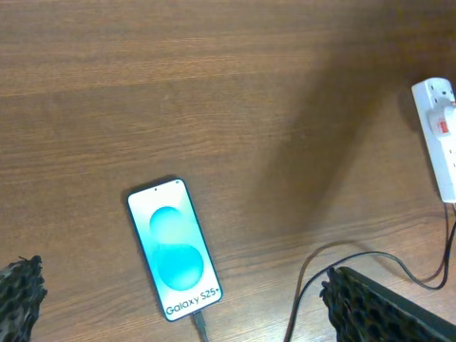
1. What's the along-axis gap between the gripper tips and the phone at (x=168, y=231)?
Moving straight along its axis, the tool tip reaches the level of the phone at (x=168, y=231) after 23.2 cm.
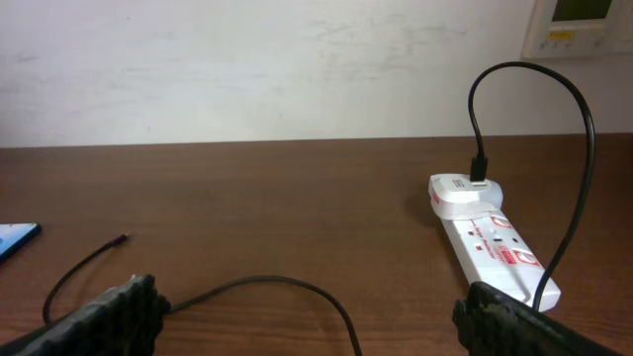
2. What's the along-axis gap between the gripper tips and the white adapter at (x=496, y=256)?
Moving straight along its axis, the tool tip reaches the level of the white adapter at (x=496, y=256) after 17.2 cm.
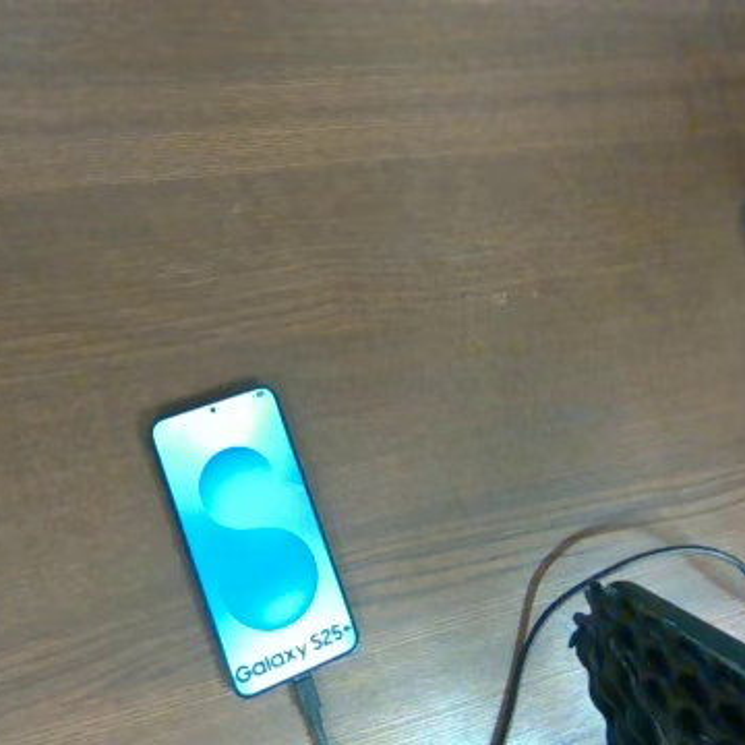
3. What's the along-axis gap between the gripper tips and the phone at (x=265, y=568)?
Moving straight along its axis, the tool tip reaches the level of the phone at (x=265, y=568) after 21.4 cm.
